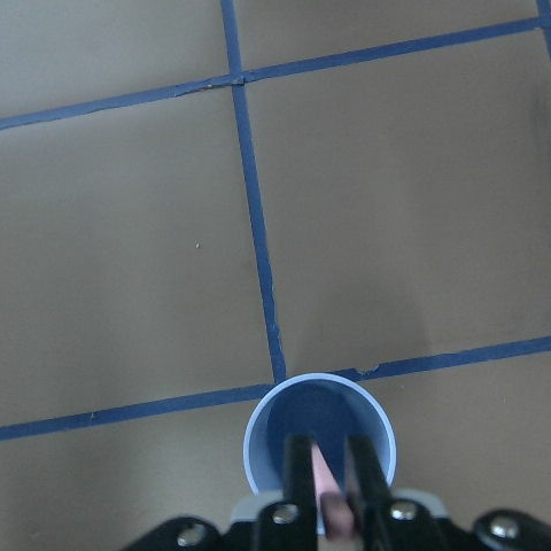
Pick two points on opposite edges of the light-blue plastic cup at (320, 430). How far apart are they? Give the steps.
Physical size ≈ 7.5 cm
Endpoints: (245, 436), (391, 426)
Size in the image = sqrt((391 - 245)^2 + (436 - 426)^2) = 146 px
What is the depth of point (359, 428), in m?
0.357
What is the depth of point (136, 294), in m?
0.399
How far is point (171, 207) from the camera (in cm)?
40.6
